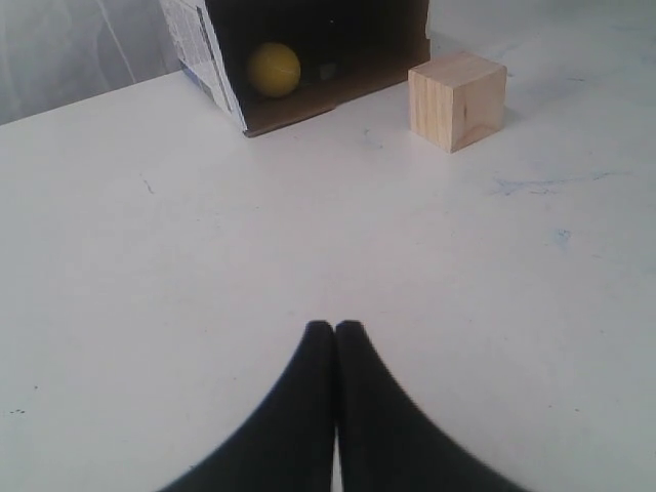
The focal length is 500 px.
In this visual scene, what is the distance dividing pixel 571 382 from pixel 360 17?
0.53 metres

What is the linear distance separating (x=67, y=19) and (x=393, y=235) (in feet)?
1.82

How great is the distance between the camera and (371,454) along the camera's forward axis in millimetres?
67

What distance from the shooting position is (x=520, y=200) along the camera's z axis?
1.271ft

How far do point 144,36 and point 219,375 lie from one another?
1.903 feet

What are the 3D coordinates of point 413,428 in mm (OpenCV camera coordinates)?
(13, 30, 74)

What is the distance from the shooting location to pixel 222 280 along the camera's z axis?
35.7cm

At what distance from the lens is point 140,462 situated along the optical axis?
0.853ft

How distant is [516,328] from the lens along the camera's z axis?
0.29 m

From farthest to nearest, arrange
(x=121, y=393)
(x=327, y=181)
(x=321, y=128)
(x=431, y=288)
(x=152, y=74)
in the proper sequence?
1. (x=152, y=74)
2. (x=321, y=128)
3. (x=327, y=181)
4. (x=431, y=288)
5. (x=121, y=393)

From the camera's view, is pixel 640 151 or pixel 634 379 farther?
pixel 640 151

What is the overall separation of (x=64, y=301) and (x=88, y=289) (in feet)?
0.06

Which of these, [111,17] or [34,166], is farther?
[111,17]

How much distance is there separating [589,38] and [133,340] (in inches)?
23.82

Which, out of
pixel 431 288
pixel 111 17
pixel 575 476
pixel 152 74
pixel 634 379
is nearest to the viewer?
pixel 575 476

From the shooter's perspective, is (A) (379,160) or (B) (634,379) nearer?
(B) (634,379)

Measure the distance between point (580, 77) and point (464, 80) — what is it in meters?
0.19

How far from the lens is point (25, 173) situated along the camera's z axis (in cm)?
51.8

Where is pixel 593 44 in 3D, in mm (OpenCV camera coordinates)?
(312, -209, 597)

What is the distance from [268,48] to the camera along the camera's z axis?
53.3 cm

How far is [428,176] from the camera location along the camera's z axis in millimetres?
427

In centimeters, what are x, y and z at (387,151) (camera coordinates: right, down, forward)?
(5.6, -6.7, 46.7)

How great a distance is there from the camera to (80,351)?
32.3cm
